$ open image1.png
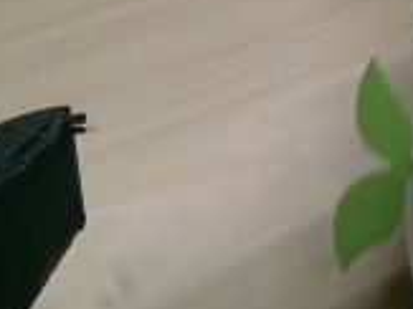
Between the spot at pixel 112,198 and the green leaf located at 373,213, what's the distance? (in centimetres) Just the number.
10.3
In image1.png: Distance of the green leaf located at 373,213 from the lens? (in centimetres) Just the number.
15.9
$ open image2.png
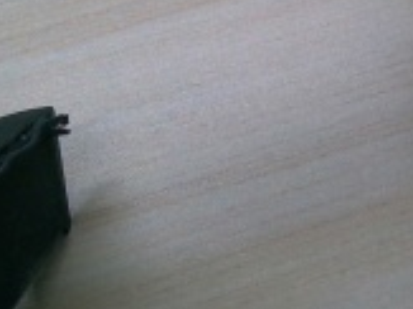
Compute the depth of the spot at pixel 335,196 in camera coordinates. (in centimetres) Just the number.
10.1
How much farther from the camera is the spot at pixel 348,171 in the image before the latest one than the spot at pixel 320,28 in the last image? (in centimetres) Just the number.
9.8
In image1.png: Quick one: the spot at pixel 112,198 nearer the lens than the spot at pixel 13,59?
yes
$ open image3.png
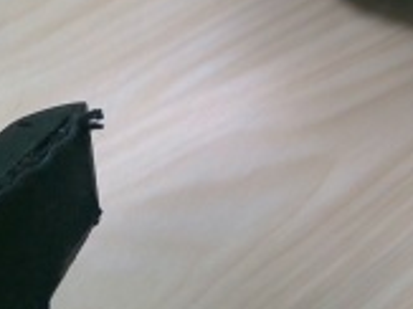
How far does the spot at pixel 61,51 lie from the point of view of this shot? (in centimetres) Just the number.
22.3
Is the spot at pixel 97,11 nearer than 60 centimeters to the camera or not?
yes
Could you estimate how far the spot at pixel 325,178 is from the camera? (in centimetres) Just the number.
19.7
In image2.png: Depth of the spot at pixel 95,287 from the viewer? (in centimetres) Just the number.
10.1
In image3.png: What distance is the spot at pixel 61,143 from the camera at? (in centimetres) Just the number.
8.2
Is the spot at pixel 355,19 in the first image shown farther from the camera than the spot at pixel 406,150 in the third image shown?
yes
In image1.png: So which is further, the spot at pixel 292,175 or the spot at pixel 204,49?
spot at pixel 204,49
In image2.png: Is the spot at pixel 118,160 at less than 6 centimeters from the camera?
no
